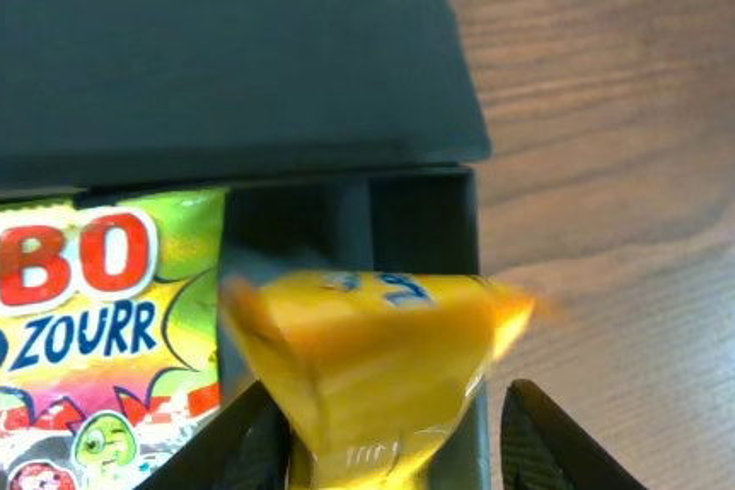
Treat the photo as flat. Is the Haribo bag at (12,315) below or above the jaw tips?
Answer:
above
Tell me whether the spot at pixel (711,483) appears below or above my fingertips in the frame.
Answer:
below
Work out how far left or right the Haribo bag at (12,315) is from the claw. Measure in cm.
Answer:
10.0 centimeters to the left
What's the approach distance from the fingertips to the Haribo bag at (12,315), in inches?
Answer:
1.9 inches
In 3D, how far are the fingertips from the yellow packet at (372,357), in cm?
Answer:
2.0 centimeters
